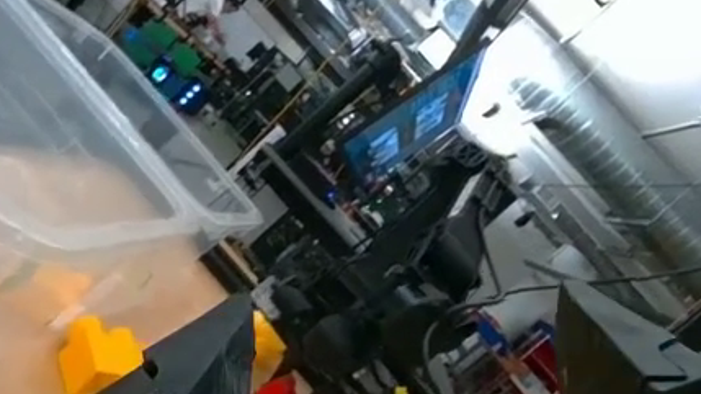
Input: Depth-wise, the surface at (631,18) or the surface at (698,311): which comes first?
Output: The surface at (698,311).
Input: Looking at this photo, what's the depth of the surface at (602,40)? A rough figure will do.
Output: 468 cm.
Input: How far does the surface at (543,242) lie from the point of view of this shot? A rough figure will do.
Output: 514 cm.
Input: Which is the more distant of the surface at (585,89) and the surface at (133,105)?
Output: The surface at (585,89).
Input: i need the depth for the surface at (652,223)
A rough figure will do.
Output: 489 cm.
